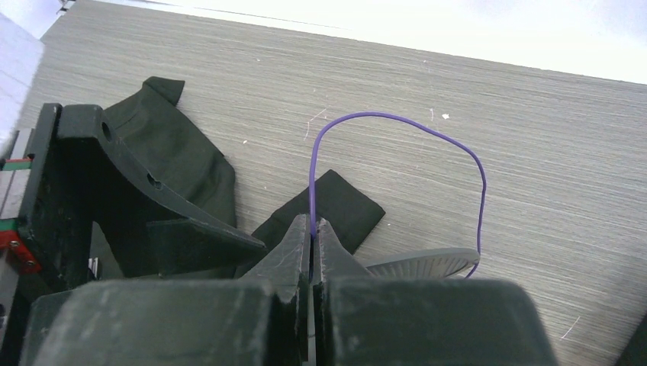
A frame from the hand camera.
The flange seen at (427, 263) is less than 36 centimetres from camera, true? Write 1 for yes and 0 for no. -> 1
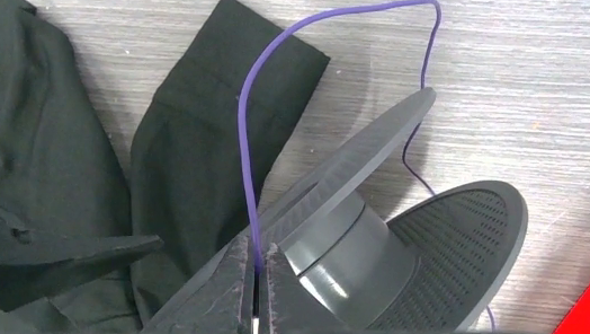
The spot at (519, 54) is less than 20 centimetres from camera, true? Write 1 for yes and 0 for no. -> 0
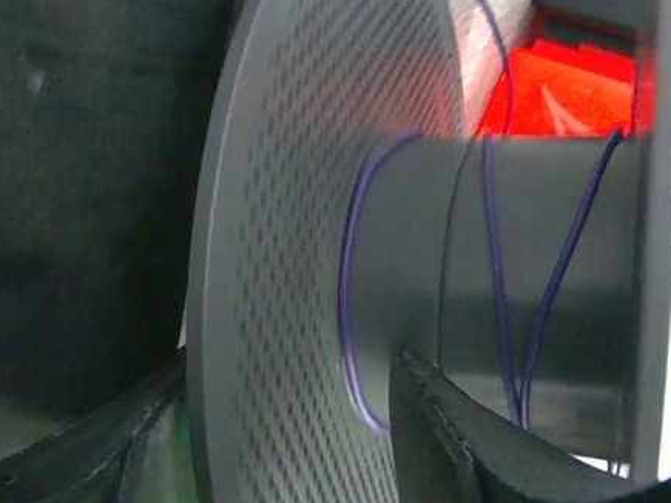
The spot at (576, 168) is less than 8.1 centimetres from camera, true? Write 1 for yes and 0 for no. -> 0
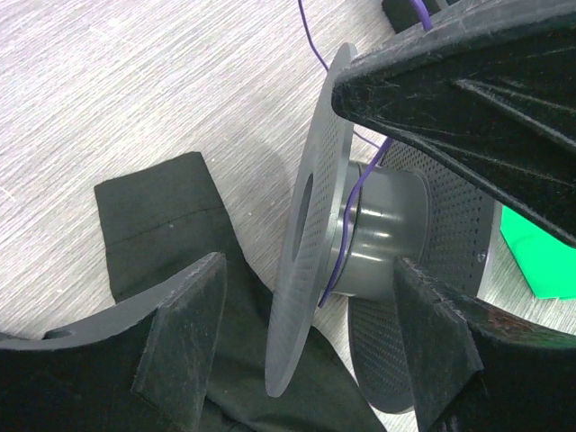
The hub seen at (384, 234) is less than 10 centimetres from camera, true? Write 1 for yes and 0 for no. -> 0
